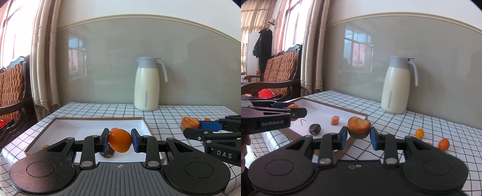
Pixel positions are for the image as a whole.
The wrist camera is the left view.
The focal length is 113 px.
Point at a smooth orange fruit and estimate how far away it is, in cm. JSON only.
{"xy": [120, 140], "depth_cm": 13.1}
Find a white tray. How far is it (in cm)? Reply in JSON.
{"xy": [84, 128], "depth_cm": 39.5}
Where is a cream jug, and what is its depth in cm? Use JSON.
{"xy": [146, 84], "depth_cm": 52.9}
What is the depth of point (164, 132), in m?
0.38
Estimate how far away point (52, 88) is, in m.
0.64
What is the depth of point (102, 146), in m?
0.10
